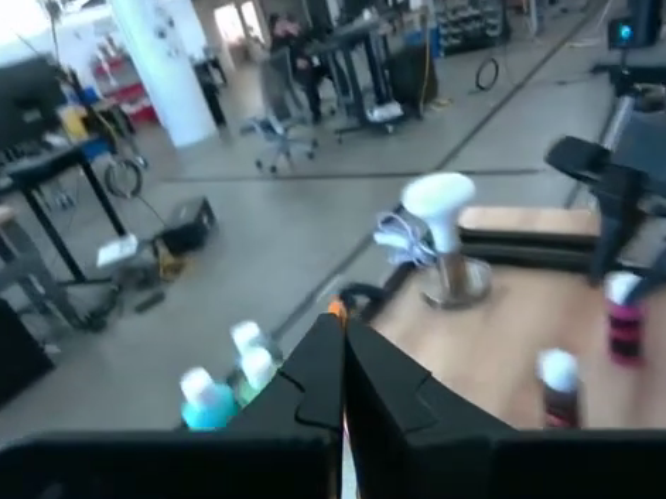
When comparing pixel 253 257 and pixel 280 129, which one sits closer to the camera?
pixel 253 257

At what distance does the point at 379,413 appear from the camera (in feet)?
0.24

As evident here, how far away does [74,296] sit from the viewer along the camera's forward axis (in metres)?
2.94

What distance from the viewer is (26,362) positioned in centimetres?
227.2

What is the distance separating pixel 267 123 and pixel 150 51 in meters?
2.18

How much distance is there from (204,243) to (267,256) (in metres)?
0.68

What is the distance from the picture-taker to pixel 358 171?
141.49 inches

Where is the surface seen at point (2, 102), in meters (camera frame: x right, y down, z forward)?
(-1.819, -0.810, 2.374)

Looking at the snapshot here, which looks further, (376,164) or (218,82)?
(218,82)

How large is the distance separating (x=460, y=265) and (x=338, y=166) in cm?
323.1

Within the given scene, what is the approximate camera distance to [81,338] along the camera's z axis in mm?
2582

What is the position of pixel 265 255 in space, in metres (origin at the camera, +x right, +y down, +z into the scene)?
(-0.430, 0.036, 2.853)

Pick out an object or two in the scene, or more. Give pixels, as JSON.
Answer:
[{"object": "brush", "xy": [334, 311]}]

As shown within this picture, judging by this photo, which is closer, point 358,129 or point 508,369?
point 508,369

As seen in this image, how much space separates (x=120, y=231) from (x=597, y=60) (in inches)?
168.25

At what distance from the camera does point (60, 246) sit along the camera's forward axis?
9.418ft

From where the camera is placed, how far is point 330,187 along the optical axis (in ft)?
11.45

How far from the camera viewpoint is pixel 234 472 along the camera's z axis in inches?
1.38
